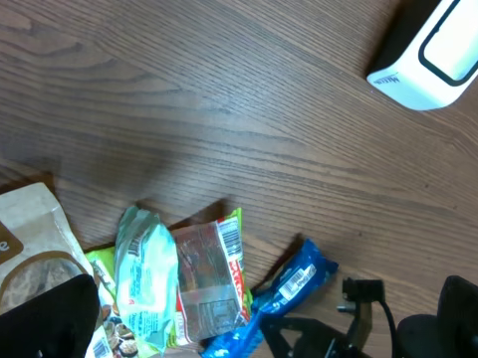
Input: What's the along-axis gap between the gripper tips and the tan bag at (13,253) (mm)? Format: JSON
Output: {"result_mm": 150}
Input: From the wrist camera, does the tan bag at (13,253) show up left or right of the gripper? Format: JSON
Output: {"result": "left"}
